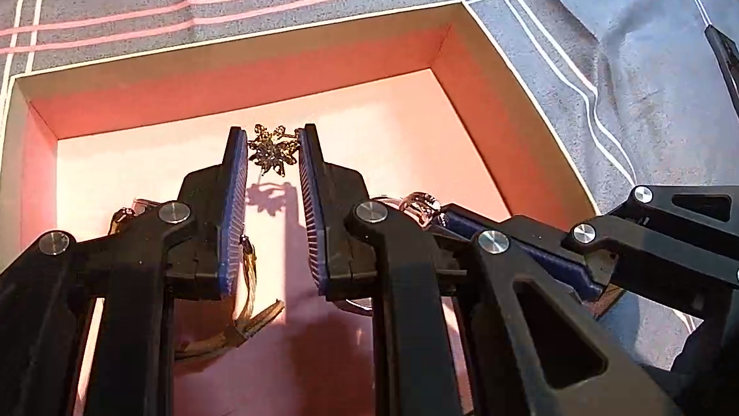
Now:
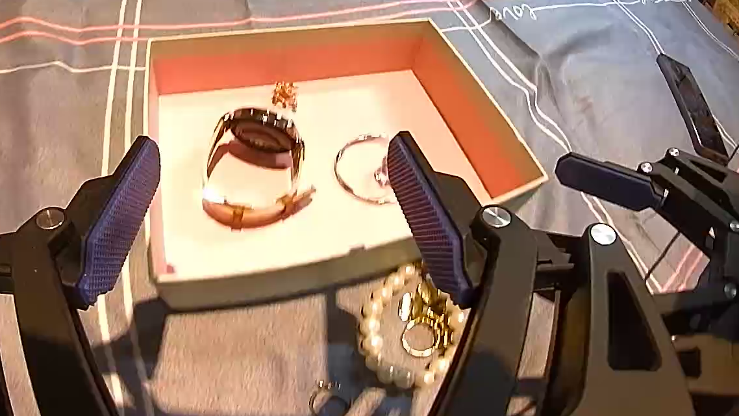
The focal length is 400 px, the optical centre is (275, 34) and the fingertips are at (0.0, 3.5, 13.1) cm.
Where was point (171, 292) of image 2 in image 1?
out of view
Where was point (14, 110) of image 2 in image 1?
out of view
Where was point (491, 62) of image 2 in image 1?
[537, 51]
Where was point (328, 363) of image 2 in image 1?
out of view
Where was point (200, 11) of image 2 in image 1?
out of view
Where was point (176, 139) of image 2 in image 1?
[80, 210]
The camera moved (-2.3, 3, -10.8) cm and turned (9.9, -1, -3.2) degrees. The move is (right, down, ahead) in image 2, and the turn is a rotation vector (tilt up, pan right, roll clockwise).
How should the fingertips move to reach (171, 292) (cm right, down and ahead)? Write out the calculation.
Match in image 1: out of view, so can't triangulate
Depth ≈ 13.4 cm
Right of the camera ≈ -4.2 cm
Down from the camera ≈ 10.5 cm
Offset = (right, down, depth) - fingertips = (-4.2, 10.5, 13.4) - (0.0, 3.5, 13.1) = (-4.2, 7.0, 0.3) cm
Between the fingers? no
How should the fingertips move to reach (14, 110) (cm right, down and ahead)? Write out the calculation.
Match in image 1: out of view, so can't triangulate
Depth ≈ 22.4 cm
Right of the camera ≈ -17.5 cm
Down from the camera ≈ 5.1 cm
Offset = (right, down, depth) - fingertips = (-17.5, 5.1, 22.4) - (0.0, 3.5, 13.1) = (-17.5, 1.6, 9.3) cm
Between the fingers? no
